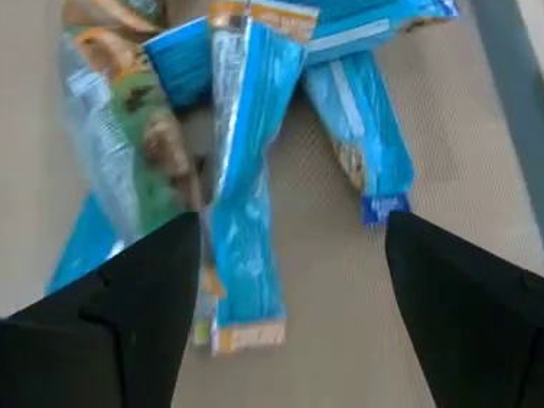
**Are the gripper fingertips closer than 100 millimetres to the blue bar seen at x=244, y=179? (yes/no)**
Yes

